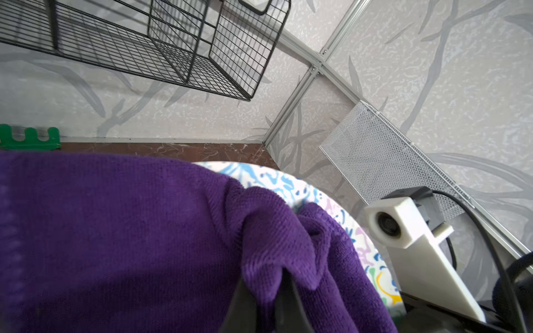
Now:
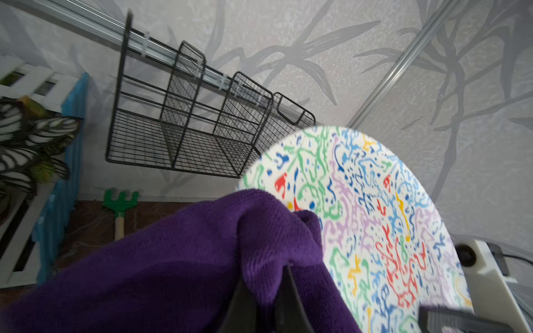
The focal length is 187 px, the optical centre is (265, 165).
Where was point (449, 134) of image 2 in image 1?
[437, 43]
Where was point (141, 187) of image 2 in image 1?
[63, 124]
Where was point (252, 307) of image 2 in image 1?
on the gripper
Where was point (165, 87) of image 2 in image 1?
out of view
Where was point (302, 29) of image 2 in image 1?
out of view
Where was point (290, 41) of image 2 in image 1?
out of view
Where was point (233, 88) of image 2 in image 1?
out of view
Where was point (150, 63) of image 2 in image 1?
out of view
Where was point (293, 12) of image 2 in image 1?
out of view
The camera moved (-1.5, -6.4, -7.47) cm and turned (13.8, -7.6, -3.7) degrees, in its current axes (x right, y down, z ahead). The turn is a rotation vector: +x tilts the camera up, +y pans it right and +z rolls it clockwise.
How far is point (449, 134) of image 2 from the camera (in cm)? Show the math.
In image 1: (437, 43)
Lens distortion: small, but non-square pixels can throw off triangulation
Depth by eye ≈ 56.2 cm
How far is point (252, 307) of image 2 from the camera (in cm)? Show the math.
In image 1: it moves with the camera, so can't triangulate
Depth by eye ≈ 6.3 cm
